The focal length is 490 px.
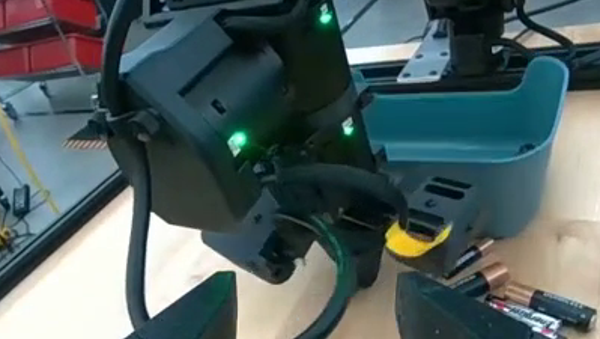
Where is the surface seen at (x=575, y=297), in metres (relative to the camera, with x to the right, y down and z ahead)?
(0.168, 0.079, 0.298)

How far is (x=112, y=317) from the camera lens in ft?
1.277

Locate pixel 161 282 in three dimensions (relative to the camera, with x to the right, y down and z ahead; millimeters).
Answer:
(-121, 98, 413)

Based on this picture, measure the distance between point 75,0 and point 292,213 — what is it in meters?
4.226

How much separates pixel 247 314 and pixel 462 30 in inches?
14.48

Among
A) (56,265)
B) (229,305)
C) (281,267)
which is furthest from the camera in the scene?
(56,265)

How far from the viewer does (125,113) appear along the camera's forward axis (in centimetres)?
17.9

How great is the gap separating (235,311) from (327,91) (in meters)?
0.163

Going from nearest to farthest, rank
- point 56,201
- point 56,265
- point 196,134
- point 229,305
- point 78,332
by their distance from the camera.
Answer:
point 229,305
point 196,134
point 78,332
point 56,265
point 56,201

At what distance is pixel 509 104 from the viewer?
1.412 feet

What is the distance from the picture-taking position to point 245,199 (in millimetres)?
186

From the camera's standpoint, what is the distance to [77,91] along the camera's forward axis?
166.46 inches

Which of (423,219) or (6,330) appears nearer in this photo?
(423,219)

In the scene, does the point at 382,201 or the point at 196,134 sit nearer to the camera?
the point at 196,134

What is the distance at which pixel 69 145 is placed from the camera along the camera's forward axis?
137.70 inches

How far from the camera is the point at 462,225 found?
242 millimetres

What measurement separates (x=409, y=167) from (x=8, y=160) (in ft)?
12.284

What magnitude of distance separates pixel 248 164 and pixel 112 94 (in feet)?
0.183

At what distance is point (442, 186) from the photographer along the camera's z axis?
0.261 m

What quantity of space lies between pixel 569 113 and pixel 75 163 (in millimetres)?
3217

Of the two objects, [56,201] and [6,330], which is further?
[56,201]

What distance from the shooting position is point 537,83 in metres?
0.405

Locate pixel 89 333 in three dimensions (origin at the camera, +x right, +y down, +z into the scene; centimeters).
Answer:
(-17.1, 13.3, 37.7)
